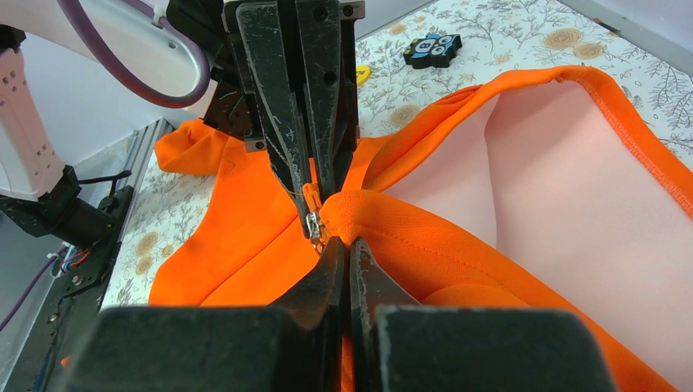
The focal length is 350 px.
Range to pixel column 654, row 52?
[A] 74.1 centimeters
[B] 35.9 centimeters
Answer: B
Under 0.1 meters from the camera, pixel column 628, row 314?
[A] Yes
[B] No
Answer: B
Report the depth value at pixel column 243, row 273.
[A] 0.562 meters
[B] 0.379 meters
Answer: B
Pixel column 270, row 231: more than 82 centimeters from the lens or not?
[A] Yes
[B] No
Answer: B
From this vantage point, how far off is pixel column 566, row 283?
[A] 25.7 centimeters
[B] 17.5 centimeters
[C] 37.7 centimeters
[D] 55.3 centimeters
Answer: A
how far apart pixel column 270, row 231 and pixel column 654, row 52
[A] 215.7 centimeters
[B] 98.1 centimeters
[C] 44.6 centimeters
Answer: C
